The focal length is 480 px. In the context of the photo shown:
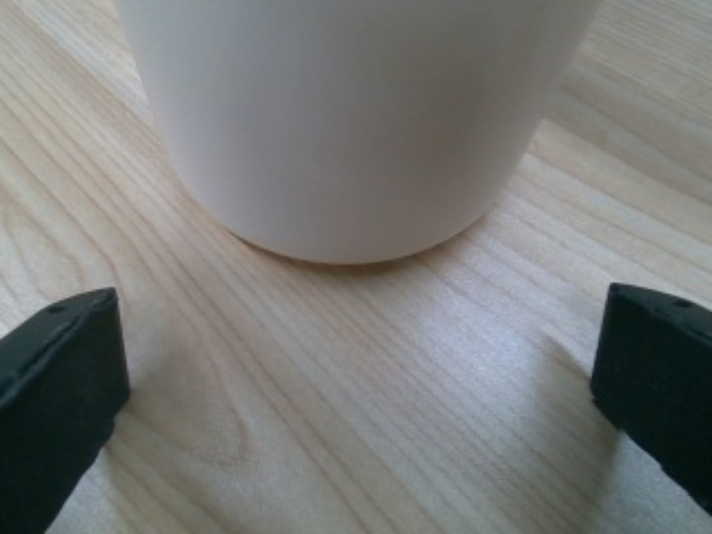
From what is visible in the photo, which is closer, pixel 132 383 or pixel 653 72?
pixel 132 383

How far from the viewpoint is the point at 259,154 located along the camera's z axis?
7.7cm

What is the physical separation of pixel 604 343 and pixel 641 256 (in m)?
0.040

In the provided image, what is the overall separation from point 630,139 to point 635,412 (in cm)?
8.2

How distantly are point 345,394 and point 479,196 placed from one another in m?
0.046

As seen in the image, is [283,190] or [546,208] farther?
[546,208]

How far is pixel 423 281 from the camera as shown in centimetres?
10.9

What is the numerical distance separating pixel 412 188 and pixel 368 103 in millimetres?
23

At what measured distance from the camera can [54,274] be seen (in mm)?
103

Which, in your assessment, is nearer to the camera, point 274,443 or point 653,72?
point 274,443

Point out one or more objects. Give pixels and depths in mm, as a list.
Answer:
- mug [352,123]: 69 mm

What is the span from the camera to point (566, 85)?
0.461 feet

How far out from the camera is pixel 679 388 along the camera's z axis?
0.238 ft

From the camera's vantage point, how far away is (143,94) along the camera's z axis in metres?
0.128

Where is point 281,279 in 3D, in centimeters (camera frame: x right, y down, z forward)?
(-1.7, 0.3, 10.7)

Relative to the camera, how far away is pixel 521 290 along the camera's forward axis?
110mm

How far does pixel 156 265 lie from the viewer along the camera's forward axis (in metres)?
0.106

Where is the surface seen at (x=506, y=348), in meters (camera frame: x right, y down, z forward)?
(0.031, 0.017, 0.104)
